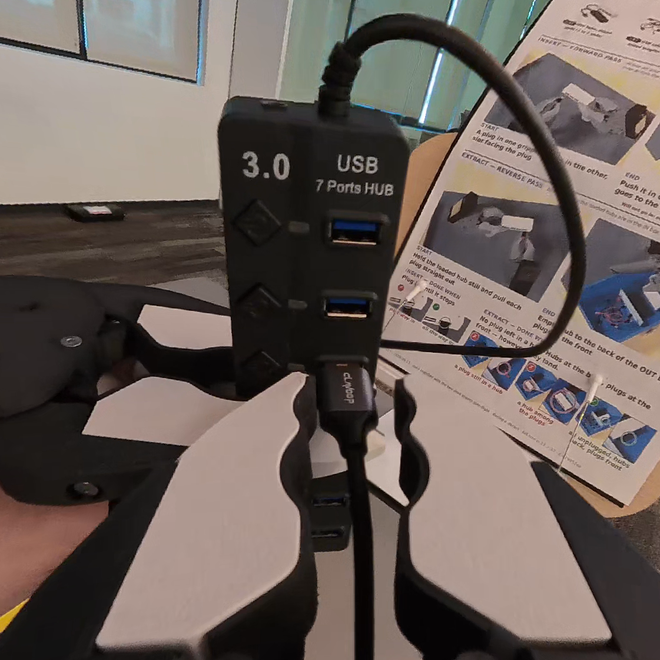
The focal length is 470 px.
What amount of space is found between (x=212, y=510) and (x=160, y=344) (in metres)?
0.098

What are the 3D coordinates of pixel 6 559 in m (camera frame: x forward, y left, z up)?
(0.140, 0.097, -0.071)

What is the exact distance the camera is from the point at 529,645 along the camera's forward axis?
0.180ft

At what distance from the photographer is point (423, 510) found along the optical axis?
0.078 metres

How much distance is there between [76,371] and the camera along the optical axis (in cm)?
14.7

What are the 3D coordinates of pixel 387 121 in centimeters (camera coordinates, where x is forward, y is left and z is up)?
(12.4, -1.5, 4.8)

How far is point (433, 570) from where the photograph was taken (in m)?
0.066

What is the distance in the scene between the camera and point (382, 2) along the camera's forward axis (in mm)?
4379

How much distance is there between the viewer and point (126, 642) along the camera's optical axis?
0.059m

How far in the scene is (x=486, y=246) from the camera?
0.434m

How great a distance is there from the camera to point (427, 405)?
0.109 m

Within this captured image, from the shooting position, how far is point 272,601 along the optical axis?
6.4 centimetres

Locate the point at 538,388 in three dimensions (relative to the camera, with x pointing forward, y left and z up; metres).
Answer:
(0.394, -0.181, -0.055)
